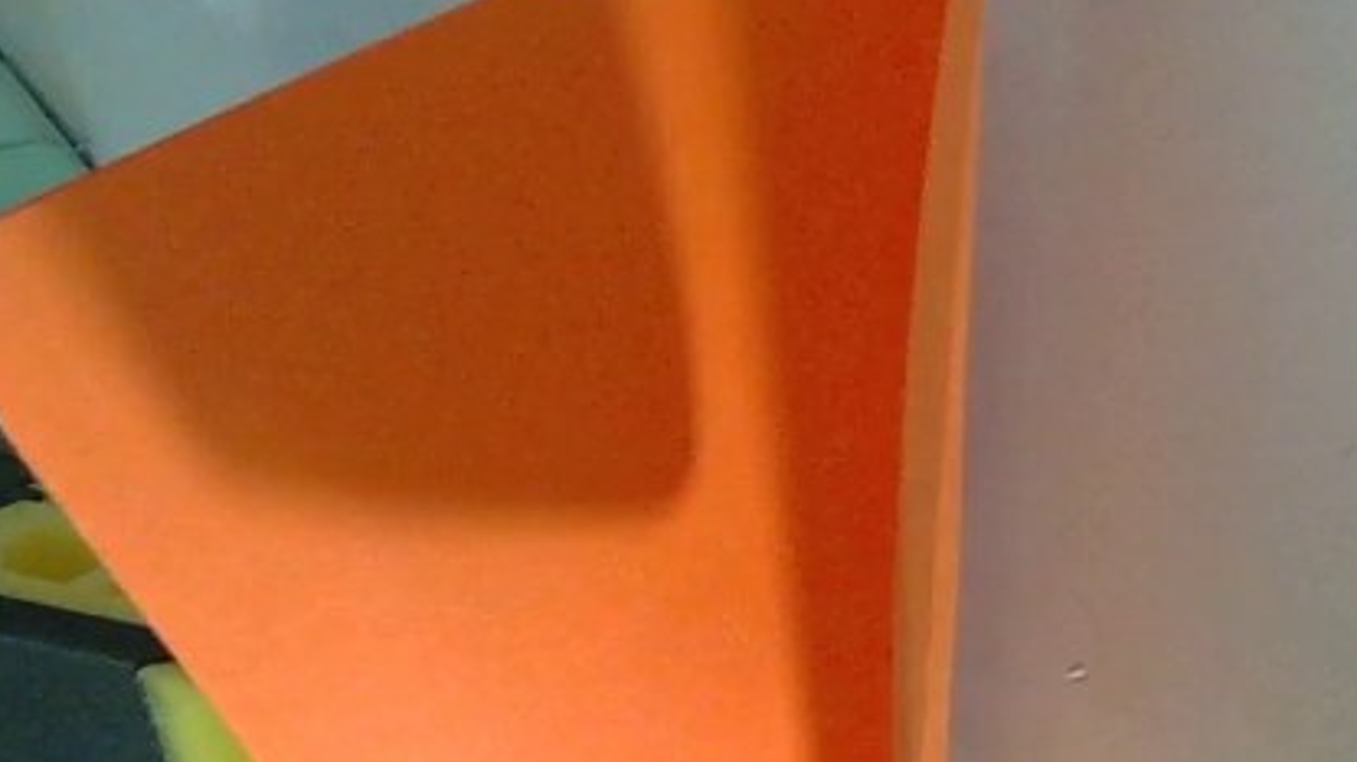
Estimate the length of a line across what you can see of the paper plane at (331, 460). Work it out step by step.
Real size ≈ 7.1 cm
Endpoints: (10, 440), (911, 497)
Apparent size = √((911 - 10)² + (497 - 440)²) = 903 px
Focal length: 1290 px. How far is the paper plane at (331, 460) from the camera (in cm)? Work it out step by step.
Distance = focal length × real size / apparent size = 1290 × 7.1 / 903 = 10.1 cm
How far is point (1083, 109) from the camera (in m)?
0.102
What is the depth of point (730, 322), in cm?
9.9
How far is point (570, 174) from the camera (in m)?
0.096
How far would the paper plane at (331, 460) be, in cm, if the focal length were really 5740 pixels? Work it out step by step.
Distance = focal length × real size / apparent size = 5740 × 7.1 / 903 = 45.1 cm
